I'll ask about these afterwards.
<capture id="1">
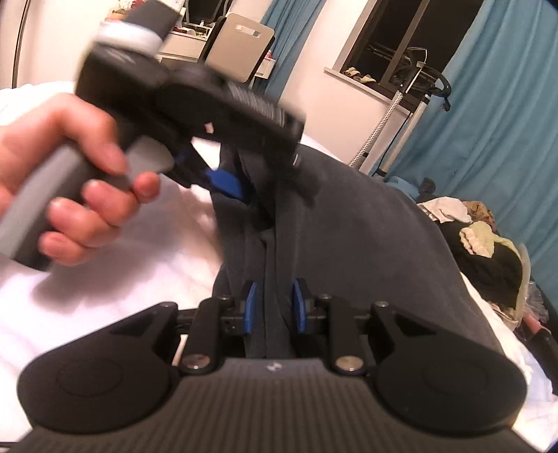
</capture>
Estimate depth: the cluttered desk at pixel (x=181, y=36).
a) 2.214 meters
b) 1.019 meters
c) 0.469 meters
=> b) 1.019 meters
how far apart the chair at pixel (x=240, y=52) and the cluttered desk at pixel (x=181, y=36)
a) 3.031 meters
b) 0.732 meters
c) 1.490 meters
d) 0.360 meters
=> d) 0.360 meters
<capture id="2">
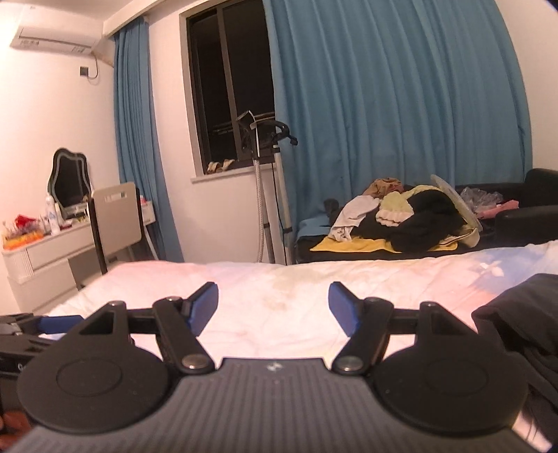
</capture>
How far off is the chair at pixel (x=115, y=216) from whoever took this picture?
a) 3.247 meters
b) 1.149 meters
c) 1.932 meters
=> b) 1.149 meters
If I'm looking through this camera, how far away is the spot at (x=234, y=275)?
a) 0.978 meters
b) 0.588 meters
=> b) 0.588 meters
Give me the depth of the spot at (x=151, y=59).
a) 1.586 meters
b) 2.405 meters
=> a) 1.586 meters
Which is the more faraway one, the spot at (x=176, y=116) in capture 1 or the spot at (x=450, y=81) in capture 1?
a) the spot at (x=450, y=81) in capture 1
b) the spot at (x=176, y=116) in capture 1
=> a) the spot at (x=450, y=81) in capture 1
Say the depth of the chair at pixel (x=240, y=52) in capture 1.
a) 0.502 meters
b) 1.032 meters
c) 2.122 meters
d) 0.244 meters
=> b) 1.032 meters
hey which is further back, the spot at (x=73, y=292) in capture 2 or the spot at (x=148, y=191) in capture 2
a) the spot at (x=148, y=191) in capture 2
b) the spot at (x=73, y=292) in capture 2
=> a) the spot at (x=148, y=191) in capture 2
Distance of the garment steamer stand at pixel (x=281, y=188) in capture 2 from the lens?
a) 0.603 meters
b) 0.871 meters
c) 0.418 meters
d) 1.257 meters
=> d) 1.257 meters
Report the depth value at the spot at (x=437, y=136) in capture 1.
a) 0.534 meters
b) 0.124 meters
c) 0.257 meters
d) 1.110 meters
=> d) 1.110 meters
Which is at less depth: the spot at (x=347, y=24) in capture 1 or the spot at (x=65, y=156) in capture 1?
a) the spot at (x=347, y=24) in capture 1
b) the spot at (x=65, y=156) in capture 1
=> b) the spot at (x=65, y=156) in capture 1
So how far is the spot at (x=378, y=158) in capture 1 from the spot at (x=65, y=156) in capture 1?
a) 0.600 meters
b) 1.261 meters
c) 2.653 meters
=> b) 1.261 meters
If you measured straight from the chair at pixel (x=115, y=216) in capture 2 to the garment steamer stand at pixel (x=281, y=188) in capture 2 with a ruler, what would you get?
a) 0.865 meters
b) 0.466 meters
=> a) 0.865 meters
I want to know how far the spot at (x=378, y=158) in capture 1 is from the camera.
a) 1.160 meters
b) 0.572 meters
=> a) 1.160 meters
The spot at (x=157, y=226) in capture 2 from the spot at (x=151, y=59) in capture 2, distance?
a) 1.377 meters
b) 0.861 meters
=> a) 1.377 meters
